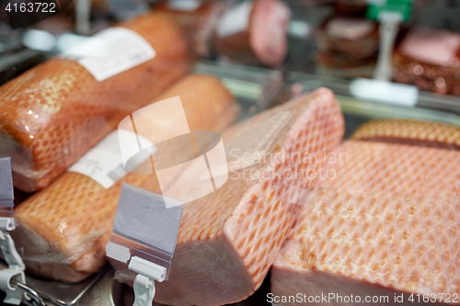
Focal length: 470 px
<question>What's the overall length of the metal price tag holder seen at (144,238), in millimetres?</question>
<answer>92 mm</answer>
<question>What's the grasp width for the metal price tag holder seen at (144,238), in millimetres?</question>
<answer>53 mm</answer>
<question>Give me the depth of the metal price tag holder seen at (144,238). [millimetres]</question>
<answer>371 mm</answer>
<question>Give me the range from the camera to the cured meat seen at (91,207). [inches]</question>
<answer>17.5 in</answer>
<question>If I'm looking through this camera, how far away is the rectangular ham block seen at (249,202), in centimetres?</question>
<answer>37.6 cm</answer>
